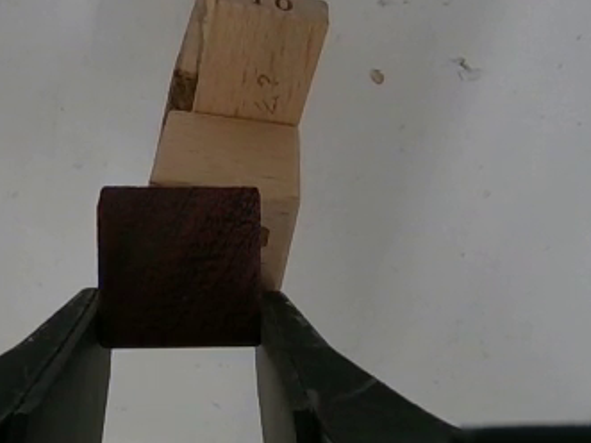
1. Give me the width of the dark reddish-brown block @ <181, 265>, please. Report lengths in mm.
29 mm
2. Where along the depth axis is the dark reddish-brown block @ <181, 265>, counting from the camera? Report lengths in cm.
12.4 cm
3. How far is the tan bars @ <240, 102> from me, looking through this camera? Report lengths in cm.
15.5 cm
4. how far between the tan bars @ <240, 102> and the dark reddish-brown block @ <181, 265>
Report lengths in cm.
4.7 cm
